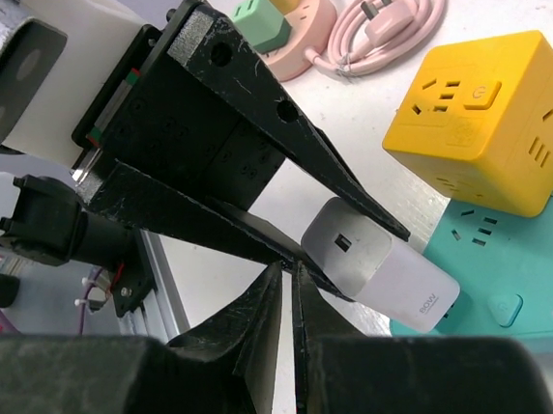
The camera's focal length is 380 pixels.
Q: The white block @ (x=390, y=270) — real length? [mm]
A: Roughly 73 mm
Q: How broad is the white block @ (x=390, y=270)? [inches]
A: Roughly 1.2 in
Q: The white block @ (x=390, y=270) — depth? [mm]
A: Roughly 150 mm
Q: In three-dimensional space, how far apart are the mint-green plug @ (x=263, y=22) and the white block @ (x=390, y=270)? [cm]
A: Roughly 29.7 cm
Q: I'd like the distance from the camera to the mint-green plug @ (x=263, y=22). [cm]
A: Roughly 35.2 cm
